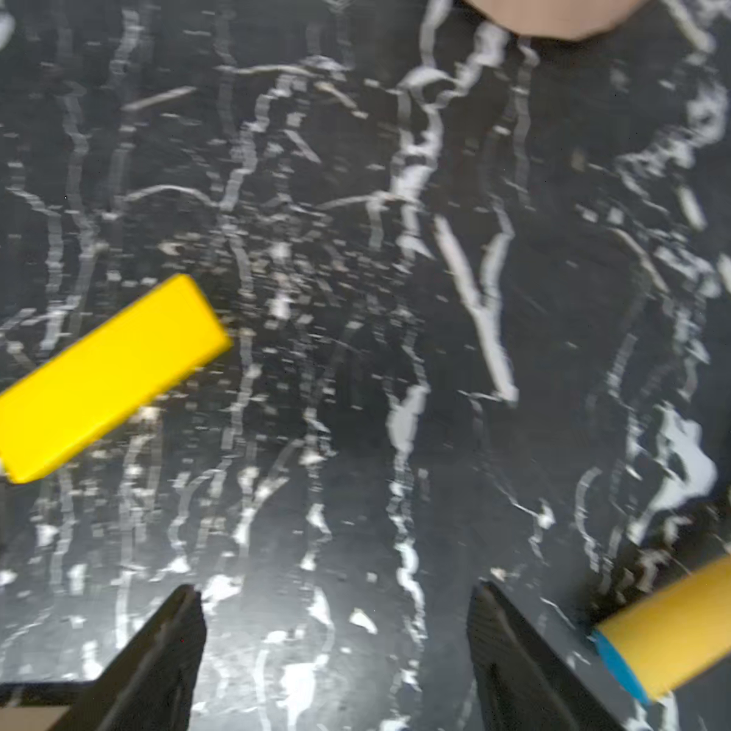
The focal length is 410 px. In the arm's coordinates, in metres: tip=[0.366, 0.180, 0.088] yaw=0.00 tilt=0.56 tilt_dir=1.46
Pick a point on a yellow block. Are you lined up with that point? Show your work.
Yellow block: pixel (100, 380)
Going straight down, the gripper lands at: (329, 518)
Offset right in the image ≈ -0.086 m
Offset up in the image ≈ 0.051 m
Image right, in the arm's axes = (cos(yaw), sin(yaw)) = (cos(0.00), sin(0.00)) = (1.000, 0.000)
Image up, in the arm's axes = (-sin(yaw), cos(yaw)) = (0.000, 1.000)
Move = offset right · image right + offset up · image up = -0.086 · (1.000, 0.000) + 0.051 · (0.000, 1.000) = (-0.086, 0.051) m
New position = tip + move = (0.366, 0.180) + (-0.086, 0.051) = (0.280, 0.231) m
Distance to move = √((-0.086)² + 0.051²) = 0.100 m
Lined up (within 0.02 m)? 0.100 ≥ 0.02, so no
